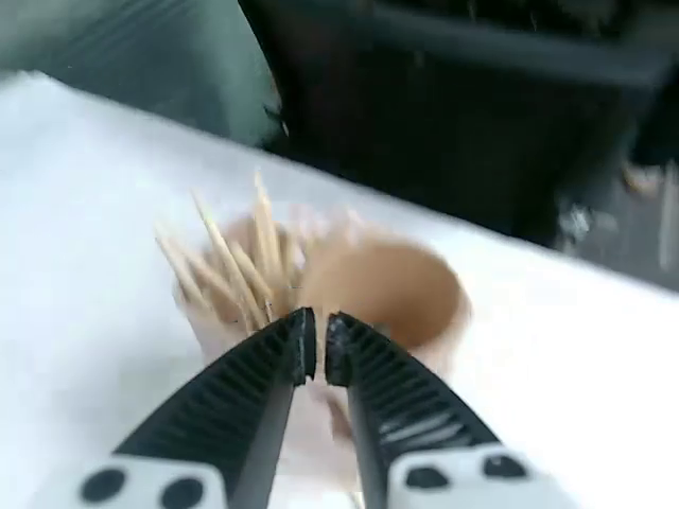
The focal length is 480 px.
| depth at the point at (x=149, y=462) (cm) | 7.7 |
| range the point at (x=404, y=366) to the point at (x=465, y=463) (cm) | 3.3 |
| the point at (x=404, y=366) depth (cm) | 10.9 |
